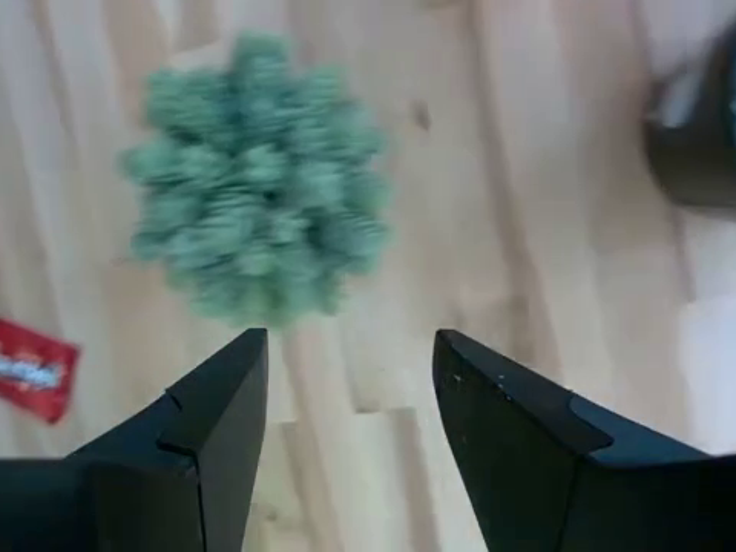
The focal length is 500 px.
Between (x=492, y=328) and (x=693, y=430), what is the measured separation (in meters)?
0.144

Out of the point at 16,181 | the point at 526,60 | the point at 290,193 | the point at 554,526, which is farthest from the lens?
the point at 16,181

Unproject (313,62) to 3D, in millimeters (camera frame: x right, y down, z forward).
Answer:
(-38, -149, 344)

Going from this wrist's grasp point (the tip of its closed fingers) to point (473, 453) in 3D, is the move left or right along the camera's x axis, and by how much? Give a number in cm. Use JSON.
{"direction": "right", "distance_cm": 1.9}

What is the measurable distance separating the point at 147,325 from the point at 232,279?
0.172m

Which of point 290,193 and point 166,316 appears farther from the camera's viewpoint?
point 166,316

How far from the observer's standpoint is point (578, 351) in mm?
350

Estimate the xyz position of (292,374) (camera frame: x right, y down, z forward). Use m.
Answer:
(-0.057, 0.073, 0.366)

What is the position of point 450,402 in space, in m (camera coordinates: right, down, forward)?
(0.016, 0.025, 0.099)

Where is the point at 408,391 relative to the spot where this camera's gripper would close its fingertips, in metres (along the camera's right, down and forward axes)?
(0.029, 0.064, 0.251)

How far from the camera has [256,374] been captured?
87 millimetres

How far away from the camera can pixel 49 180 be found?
365 millimetres

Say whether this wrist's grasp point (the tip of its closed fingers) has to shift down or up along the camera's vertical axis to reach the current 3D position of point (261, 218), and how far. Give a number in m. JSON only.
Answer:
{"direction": "up", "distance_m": 0.045}

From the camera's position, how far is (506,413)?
0.259ft

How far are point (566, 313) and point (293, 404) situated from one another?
0.201 meters

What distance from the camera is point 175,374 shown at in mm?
373

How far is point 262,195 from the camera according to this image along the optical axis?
22.8 cm

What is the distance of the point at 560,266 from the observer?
346mm

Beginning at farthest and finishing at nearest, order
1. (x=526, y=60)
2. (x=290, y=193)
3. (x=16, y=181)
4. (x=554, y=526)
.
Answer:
(x=16, y=181) > (x=526, y=60) > (x=290, y=193) > (x=554, y=526)

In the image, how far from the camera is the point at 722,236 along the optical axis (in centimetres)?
33.7

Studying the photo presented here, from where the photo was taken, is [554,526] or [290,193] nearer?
[554,526]

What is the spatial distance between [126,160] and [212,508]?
0.235 meters

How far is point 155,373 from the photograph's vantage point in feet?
1.226

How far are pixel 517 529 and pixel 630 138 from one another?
0.321 meters

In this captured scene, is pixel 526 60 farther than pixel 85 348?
No

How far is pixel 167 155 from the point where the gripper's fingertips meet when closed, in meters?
0.161
